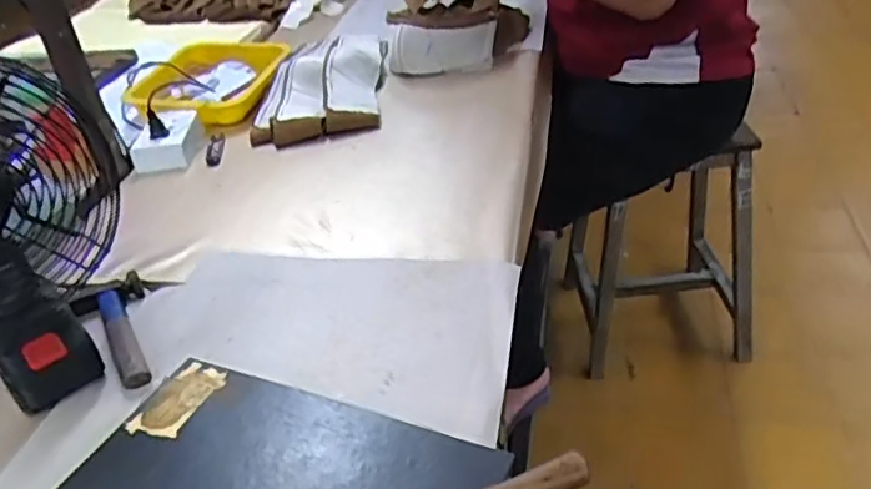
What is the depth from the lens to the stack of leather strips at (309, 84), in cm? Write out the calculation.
Edge pixels: (251, 143), (385, 42)
Actual size parallel to the image plane ~ 25.4 cm
Size in the image = sqrt((385 - 251)**2 + (143 - 42)**2) = 168 px
Focal length ~ 740 px
Distance = focal length * actual size / size in the image = 740 * 25.4 / 168 = 111.9 cm
